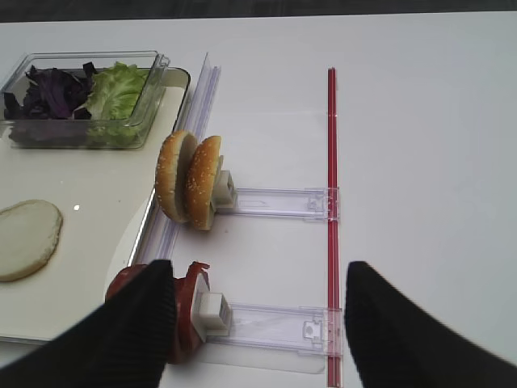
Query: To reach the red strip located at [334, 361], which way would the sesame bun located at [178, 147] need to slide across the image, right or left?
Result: right
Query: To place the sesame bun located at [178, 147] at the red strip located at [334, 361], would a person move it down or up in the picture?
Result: down
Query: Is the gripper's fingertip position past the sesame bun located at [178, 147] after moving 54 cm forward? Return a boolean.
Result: true
